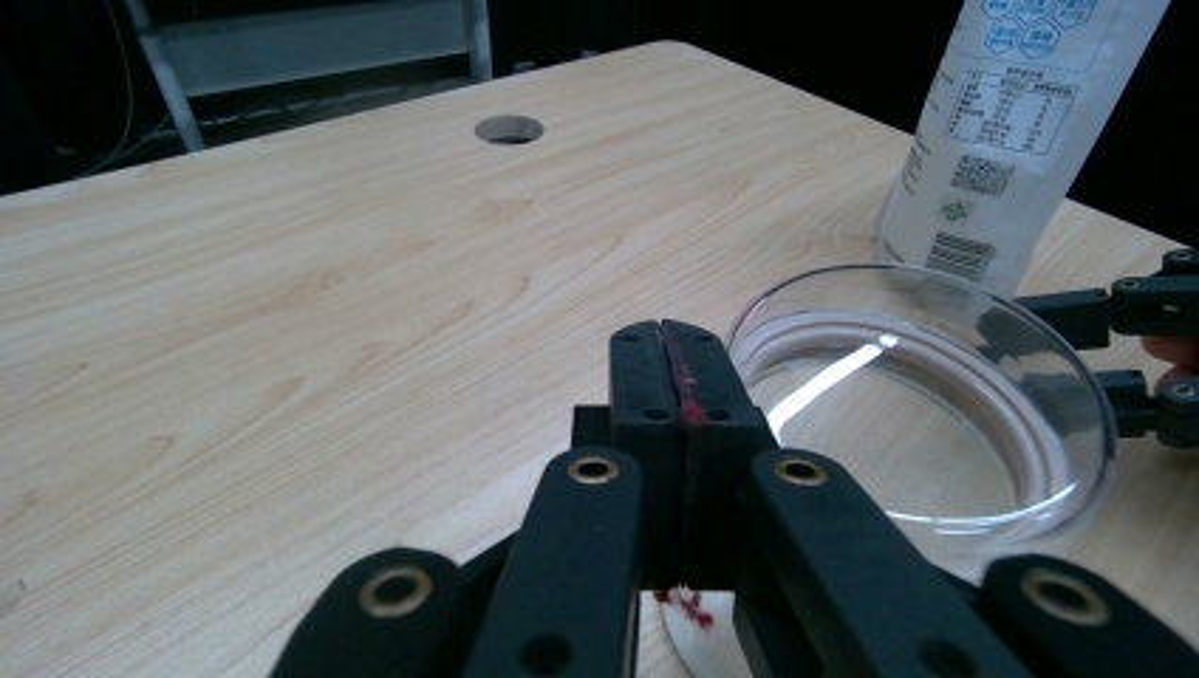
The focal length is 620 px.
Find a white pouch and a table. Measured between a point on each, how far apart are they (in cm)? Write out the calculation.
White pouch: at (1016, 120), depth ≈ 24.7 cm
Table: at (284, 283), depth ≈ 30.3 cm
Gap in the image plane ≈ 33.2 cm
Depth gap = 30.3 - 24.7 = 5.6 cm
Total distance = √(gap in the image plane² + depth gap²) = √(33.2² + 5.6²) = 33.7 cm
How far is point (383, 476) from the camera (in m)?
0.227
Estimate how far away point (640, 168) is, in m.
0.407
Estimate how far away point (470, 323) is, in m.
0.289
